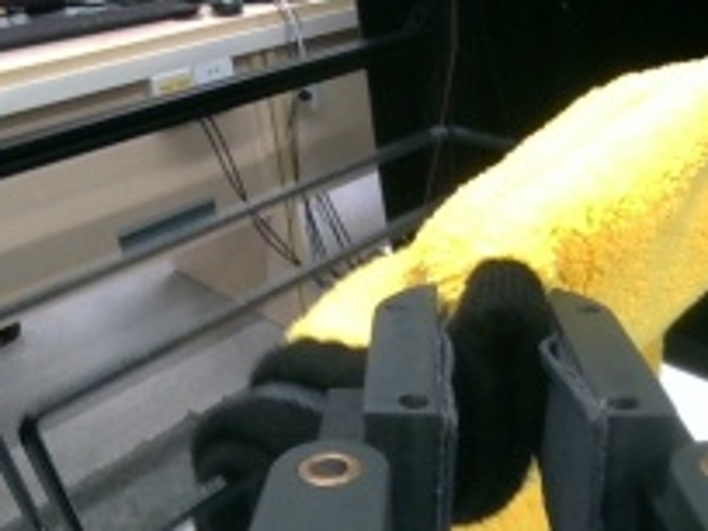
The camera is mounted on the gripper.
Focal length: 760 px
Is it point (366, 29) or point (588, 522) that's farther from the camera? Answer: Point (366, 29).
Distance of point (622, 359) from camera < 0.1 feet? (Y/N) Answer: N.
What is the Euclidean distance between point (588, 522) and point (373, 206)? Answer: 6.2 feet.
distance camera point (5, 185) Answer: 4.3 feet.
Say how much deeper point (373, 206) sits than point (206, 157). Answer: 1.3 feet.
